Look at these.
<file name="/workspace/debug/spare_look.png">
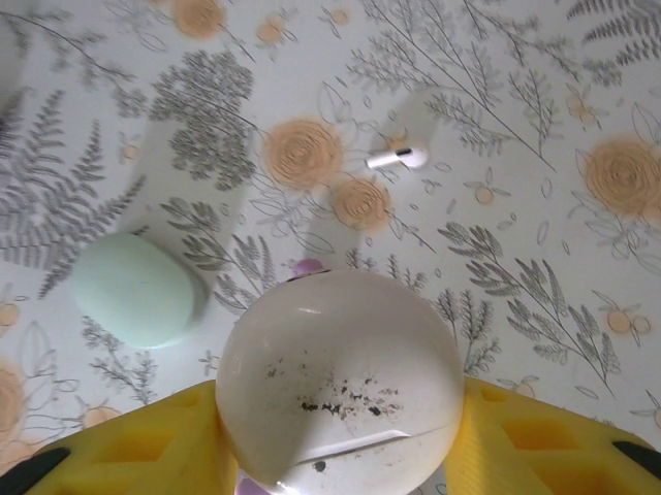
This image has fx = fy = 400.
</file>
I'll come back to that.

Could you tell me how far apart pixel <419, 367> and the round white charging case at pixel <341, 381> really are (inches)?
0.6 in.
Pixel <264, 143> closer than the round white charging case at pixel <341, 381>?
No.
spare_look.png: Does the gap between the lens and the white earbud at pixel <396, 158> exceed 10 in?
No.
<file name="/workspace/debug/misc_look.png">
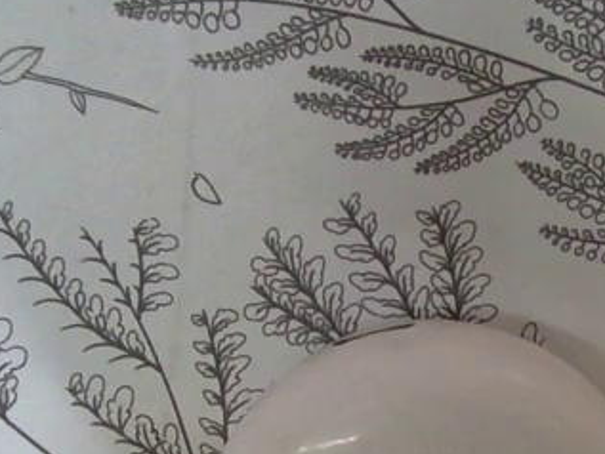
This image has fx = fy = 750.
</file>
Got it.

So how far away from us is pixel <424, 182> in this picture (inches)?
3.4 in.
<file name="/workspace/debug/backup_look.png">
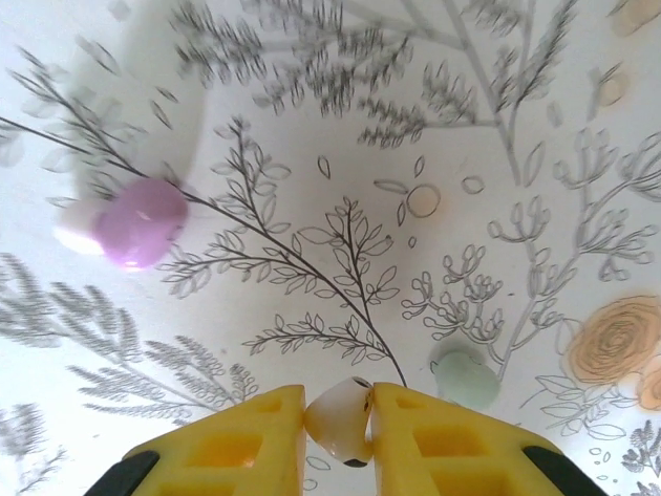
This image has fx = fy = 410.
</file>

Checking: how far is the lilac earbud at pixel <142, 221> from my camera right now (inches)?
3.3 in.
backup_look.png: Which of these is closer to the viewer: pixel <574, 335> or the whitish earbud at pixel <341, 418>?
The whitish earbud at pixel <341, 418>.
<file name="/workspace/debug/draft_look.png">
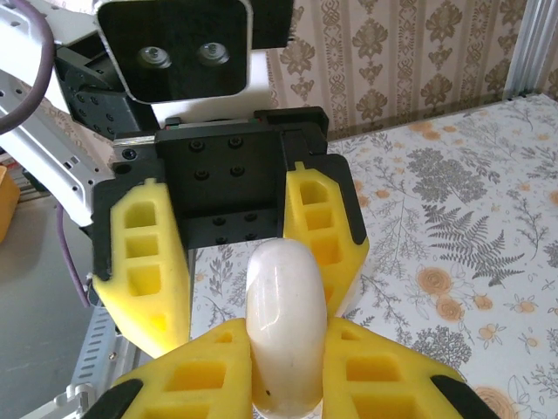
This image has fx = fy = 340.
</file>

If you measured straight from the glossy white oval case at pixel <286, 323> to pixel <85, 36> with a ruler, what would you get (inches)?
9.8 in.
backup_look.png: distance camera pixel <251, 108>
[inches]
3.5 in.
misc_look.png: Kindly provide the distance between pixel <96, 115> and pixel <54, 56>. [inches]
0.3 in.
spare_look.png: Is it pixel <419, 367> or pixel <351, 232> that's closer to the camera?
Pixel <419, 367>.
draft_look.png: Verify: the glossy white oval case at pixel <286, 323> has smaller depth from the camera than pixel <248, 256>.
Yes.
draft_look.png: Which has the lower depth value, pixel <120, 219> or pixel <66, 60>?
Pixel <120, 219>.
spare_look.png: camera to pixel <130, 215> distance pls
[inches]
8.1 in.
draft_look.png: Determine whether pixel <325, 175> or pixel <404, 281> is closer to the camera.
Pixel <325, 175>.
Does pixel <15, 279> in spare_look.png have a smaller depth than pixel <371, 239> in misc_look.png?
No.
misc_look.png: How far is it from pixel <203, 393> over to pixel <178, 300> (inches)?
0.5 in.
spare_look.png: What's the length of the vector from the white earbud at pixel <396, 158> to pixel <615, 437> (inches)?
6.2 in.
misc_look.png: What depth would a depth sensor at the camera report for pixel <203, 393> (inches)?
3.6 in.
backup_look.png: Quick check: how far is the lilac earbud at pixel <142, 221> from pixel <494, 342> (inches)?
4.4 in.
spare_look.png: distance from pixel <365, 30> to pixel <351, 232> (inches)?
4.8 in.
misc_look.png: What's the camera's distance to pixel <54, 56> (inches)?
3.6 in.
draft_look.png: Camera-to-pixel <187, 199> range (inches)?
6.0 in.
